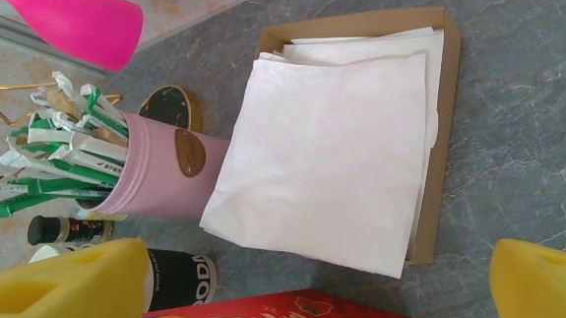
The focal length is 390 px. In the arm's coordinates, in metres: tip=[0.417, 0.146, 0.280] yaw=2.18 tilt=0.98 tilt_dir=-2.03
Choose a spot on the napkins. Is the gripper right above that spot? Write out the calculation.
Napkins: pixel (335, 156)
Where the gripper would land: (517, 258)
Offset right in the picture ≈ -0.139 m
Offset up in the picture ≈ 0.093 m
Picture right, in the arm's axes = (cos(yaw), sin(yaw)) = (cos(2.18), sin(2.18)) = (-0.572, 0.820)
Picture up, in the arm's axes = (-sin(yaw), cos(yaw)) = (-0.820, -0.572)
Move = offset right · picture right + offset up · picture up = -0.139 · (-0.572, 0.820) + 0.093 · (-0.820, -0.572) = (0.003, -0.167) m
New position = tip + move = (0.417, 0.146) + (0.003, -0.167) = (0.420, -0.021) m
Length of the move = √(0.003² + (-0.167)²) = 0.167 m
Lined up (within 0.02 m)? 0.167 ≥ 0.02, so no
